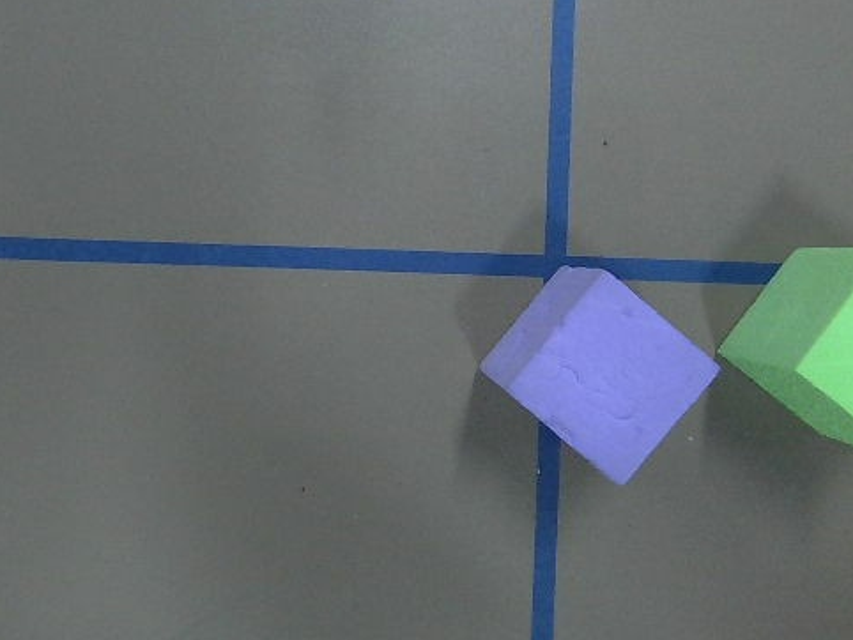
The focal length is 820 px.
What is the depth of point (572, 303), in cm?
31.7
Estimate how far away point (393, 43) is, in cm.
37.1
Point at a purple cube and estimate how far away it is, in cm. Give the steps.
Pixel: (591, 361)
Endpoints: (529, 308), (670, 427)
Span in pixels = sqrt((670 - 529)^2 + (427 - 308)^2) = 185 px
Actual span ≈ 7.2 cm
Depth = focal length * actual span / span in pixels = 820 * 7.2 / 185 = 31.9 cm
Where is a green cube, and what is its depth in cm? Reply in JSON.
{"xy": [816, 336], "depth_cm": 31.2}
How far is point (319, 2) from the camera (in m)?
0.371
